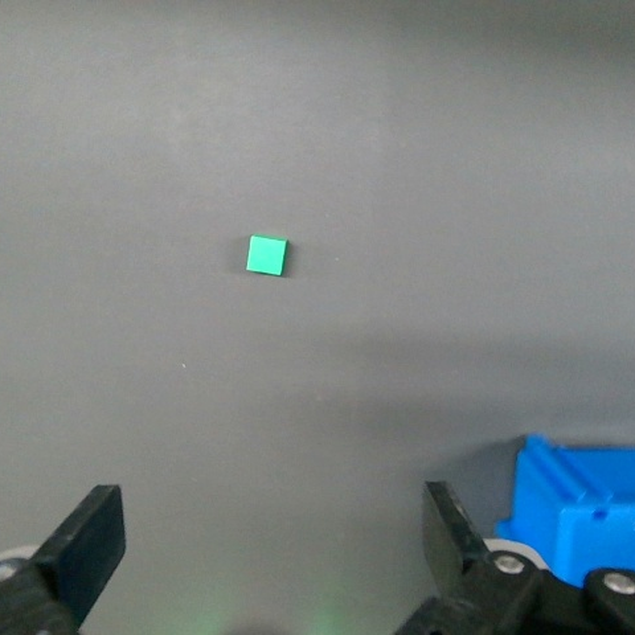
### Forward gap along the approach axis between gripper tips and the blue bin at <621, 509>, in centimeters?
28.0 centimeters.

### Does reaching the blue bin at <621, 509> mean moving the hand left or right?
Right.

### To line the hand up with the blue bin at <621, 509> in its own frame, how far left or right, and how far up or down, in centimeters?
Right 29.0 centimeters / down 13.0 centimeters.

